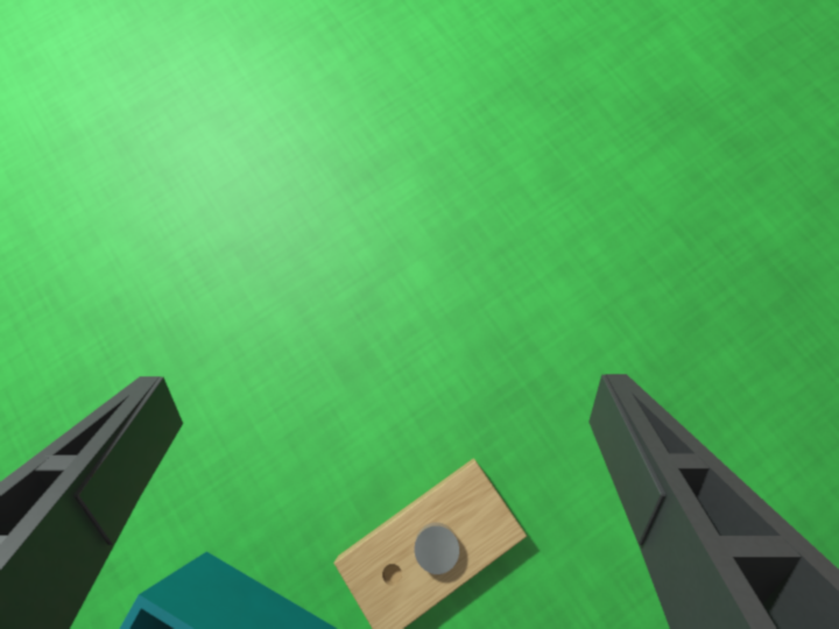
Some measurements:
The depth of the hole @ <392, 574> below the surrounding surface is 0.7cm.
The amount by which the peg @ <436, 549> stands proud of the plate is 0.8cm.
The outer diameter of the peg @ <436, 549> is 2.4cm.
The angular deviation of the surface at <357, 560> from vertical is 90°.
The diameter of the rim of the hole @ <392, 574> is 1.1cm.
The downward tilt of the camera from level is 78°.
